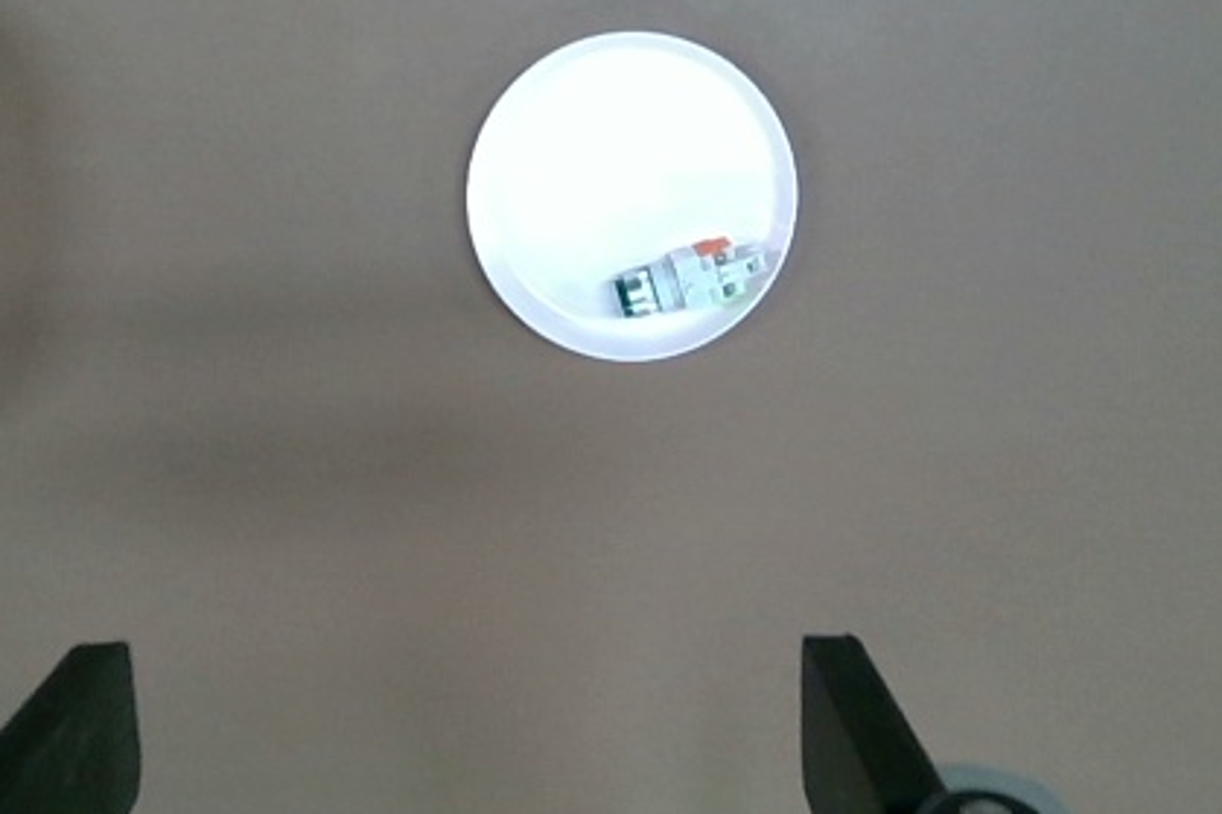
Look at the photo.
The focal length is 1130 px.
- Before I do anything, I need to know how wide the white plate is. If it isn't there, say "None".
- 187mm
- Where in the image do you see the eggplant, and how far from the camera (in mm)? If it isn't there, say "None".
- None
